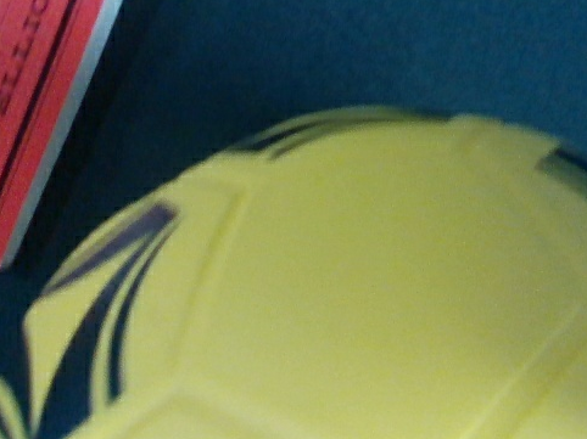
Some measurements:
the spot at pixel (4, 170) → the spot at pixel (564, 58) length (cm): 16.4
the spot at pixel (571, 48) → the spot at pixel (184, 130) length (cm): 11.7
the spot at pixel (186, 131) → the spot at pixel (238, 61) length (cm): 2.6
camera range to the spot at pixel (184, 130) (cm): 22.2
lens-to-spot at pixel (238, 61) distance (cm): 21.9
